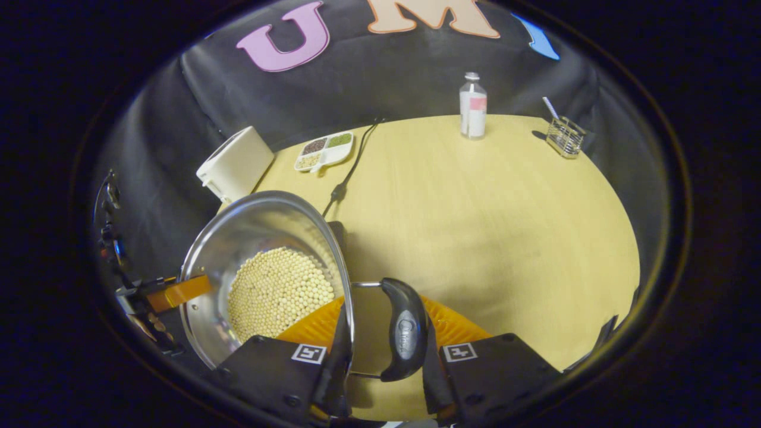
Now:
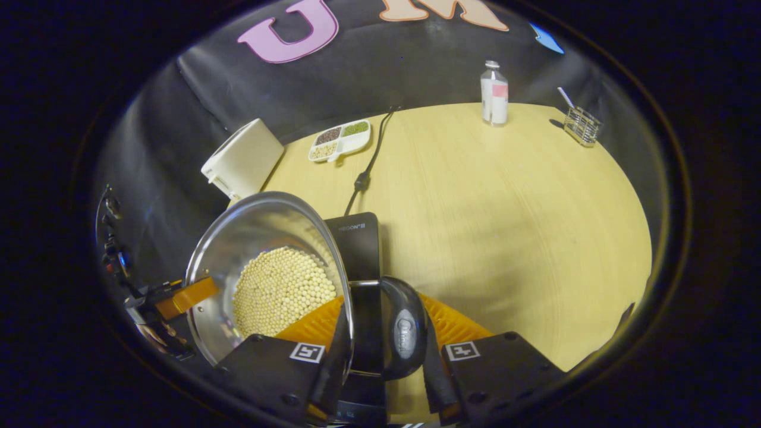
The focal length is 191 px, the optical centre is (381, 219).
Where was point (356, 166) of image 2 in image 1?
[335, 177]
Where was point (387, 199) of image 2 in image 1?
[359, 210]
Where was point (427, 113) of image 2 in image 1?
[409, 125]
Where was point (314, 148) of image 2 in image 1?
[301, 158]
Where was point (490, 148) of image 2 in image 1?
[462, 162]
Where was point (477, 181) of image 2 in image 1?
[443, 194]
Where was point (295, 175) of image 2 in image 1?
[281, 183]
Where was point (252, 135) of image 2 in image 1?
[245, 141]
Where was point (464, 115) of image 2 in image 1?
[443, 128]
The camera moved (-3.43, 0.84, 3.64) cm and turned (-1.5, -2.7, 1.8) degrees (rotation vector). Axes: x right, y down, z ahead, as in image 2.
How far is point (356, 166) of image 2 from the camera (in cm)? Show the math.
Same point in image 1: (335, 177)
Lens distortion: too large to triangulate
Depth ≈ 36.4 cm
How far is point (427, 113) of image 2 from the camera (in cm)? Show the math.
Same point in image 1: (409, 125)
Lens distortion: too large to triangulate
Depth ≈ 44.2 cm
